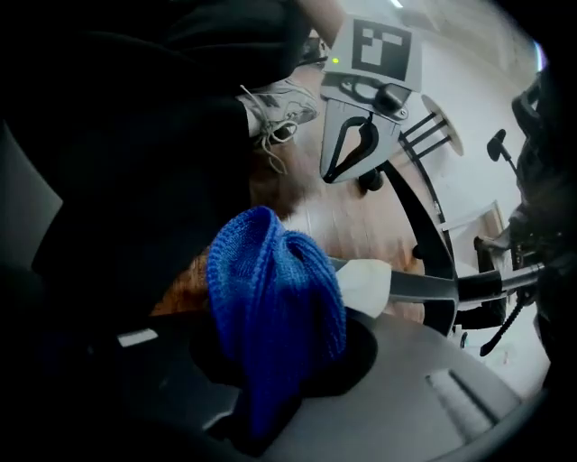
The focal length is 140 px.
Operator: Which is farther out, pixel x=290, y=182 or pixel x=363, y=202? Answer in a sentence.
Robot: As for pixel x=290, y=182 and pixel x=363, y=202, the farther away is pixel x=363, y=202.
Operator: Please report the distance between the lens and pixel x=392, y=167. Give it in inches. Answer in a sentence.
Robot: The distance from the camera to pixel x=392, y=167 is 11.1 inches.
Operator: Give the depth of pixel x=304, y=101 relative to the camera. Give it in inches. Answer in a sentence.
Robot: In this image, the depth of pixel x=304, y=101 is roughly 8.0 inches.
Operator: checking depth order, pixel x=251, y=133 or pixel x=360, y=249 nearer the camera? Answer in a sentence.
Robot: Of pixel x=251, y=133 and pixel x=360, y=249, the camera is closer to pixel x=251, y=133.
Operator: So how far away from us is pixel x=327, y=197 in this picture? Give it in inches. Answer in a sentence.
Robot: The camera is separated from pixel x=327, y=197 by 10.8 inches.
